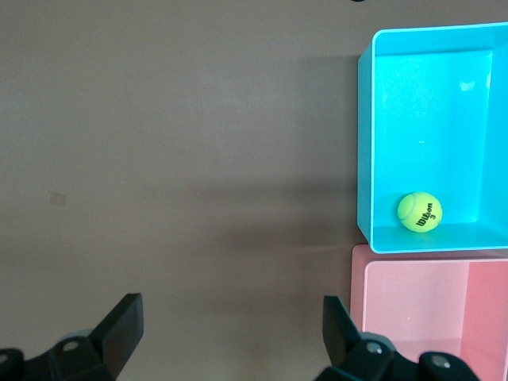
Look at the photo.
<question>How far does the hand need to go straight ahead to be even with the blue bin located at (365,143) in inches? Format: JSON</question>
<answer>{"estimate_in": 13}</answer>
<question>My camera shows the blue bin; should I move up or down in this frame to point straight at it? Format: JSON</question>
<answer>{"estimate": "up"}</answer>
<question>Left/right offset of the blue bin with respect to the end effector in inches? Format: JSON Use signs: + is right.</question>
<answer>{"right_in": 7}</answer>
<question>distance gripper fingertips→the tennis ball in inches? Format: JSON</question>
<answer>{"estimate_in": 17}</answer>
